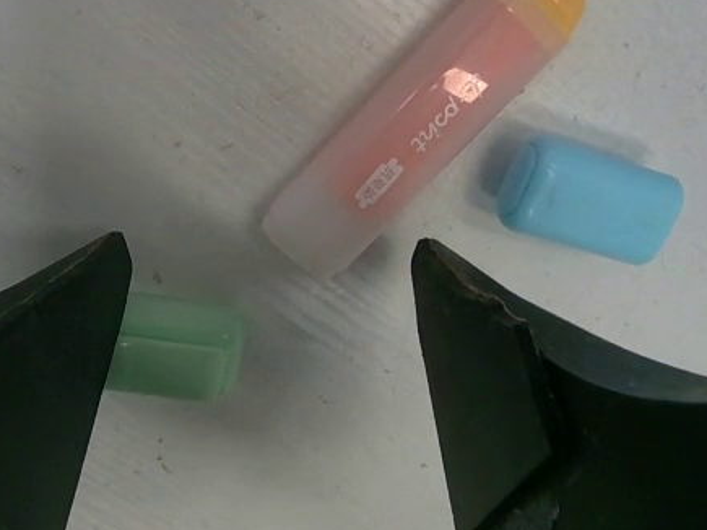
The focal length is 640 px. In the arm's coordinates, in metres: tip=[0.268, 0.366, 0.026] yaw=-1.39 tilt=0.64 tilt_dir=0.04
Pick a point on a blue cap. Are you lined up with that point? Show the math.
Blue cap: pixel (572, 194)
Spot straight below the gripper: (267, 241)
Gap right in the image ~ 0.069 m
Gap up in the image ~ 0.016 m
Image right, in the arm's axes = (cos(yaw), sin(yaw)) = (cos(-1.39), sin(-1.39)) = (0.180, -0.984)
Image up, in the arm's axes = (-sin(yaw), cos(yaw)) = (0.984, 0.180)
Move = gap right * image right + gap up * image up = 0.069 * (0.180, -0.984) + 0.016 * (0.984, 0.180) = (0.028, -0.065) m
New position = tip + move = (0.268, 0.366) + (0.028, -0.065) = (0.296, 0.301) m
Distance to move = sqrt(0.028**2 + (-0.065)**2) = 0.071 m
Lined up (within 0.02 m)? 0.071 >= 0.02, so no
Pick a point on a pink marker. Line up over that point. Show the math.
Pink marker: pixel (511, 26)
Spot straight below the gripper: (267, 241)
Gap right in the image ~ 0.052 m
Gap up in the image ~ 0.052 m
Image right, in the arm's axes = (cos(yaw), sin(yaw)) = (cos(-1.39), sin(-1.39)) = (0.180, -0.984)
Image up, in the arm's axes = (-sin(yaw), cos(yaw)) = (0.984, 0.180)
Move = gap right * image right + gap up * image up = 0.052 * (0.180, -0.984) + 0.052 * (0.984, 0.180) = (0.061, -0.042) m
New position = tip + move = (0.268, 0.366) + (0.061, -0.042) = (0.329, 0.324) m
Distance to move = sqrt(0.061**2 + (-0.042)**2) = 0.074 m
Lined up before the move (within 0.02 m)? 0.074 >= 0.02, so no
